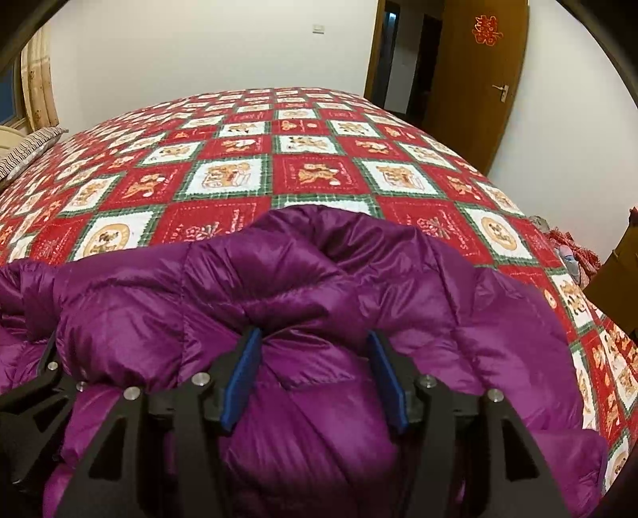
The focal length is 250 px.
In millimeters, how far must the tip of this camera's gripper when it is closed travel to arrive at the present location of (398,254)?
68

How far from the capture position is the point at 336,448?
2.68 inches

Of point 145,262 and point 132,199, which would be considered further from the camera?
point 132,199

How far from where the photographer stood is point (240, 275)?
11.2cm

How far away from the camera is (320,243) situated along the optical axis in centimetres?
13.2

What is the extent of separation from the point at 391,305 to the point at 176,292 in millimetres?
106

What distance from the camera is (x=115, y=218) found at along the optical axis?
0.173 m

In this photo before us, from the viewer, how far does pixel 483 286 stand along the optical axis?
5.05 inches

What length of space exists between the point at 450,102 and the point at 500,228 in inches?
89.18

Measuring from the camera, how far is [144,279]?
102 mm

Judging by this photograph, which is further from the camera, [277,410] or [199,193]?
[199,193]

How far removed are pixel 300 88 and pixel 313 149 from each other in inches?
28.22

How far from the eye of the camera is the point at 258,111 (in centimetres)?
44.5

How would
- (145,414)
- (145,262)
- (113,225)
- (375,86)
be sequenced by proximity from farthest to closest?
(375,86), (113,225), (145,262), (145,414)

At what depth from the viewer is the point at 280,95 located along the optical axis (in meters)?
0.619

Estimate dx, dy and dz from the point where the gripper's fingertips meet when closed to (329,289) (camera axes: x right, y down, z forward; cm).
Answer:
(0.7, -2.9, -1.9)

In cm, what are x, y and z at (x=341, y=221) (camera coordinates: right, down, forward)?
(1.6, -2.9, 13.5)

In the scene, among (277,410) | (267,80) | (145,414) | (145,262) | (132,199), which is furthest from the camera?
(267,80)

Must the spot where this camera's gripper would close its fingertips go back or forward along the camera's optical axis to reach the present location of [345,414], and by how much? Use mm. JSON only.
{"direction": "back", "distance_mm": 51}

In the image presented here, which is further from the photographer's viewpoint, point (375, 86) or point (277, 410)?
point (375, 86)

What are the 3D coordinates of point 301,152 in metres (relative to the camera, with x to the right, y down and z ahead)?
(-0.013, -0.150, 0.279)

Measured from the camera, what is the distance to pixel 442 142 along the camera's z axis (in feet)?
6.013

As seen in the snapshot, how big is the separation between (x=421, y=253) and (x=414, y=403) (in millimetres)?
99

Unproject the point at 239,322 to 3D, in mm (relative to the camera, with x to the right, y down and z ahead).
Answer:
(-34, 24, 109)

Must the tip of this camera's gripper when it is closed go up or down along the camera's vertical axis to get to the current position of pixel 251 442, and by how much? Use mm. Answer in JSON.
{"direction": "down", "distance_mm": 22}

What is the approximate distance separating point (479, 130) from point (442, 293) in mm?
2136

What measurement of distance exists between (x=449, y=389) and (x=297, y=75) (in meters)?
2.008
